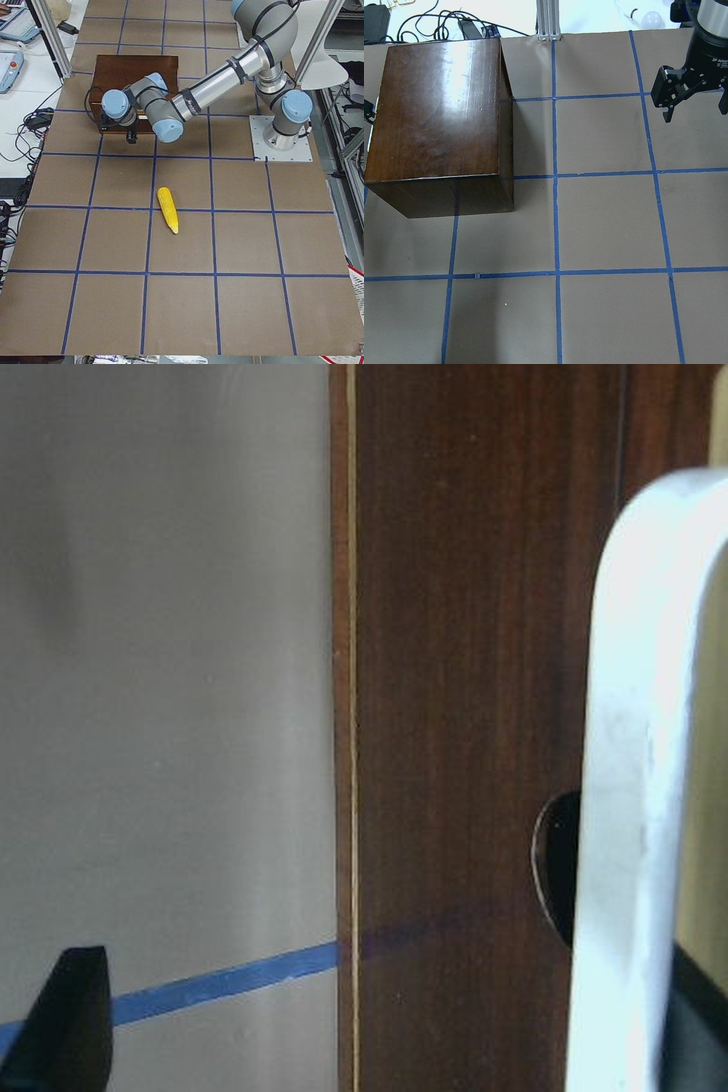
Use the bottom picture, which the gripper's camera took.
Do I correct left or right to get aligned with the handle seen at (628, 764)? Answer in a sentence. Compared with the jaws, the handle seen at (628, 764) is off to the right.
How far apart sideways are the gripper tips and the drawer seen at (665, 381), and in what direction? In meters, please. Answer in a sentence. To be in line with the drawer seen at (665, 381), the fingertips should slide 0.054 m to the right.
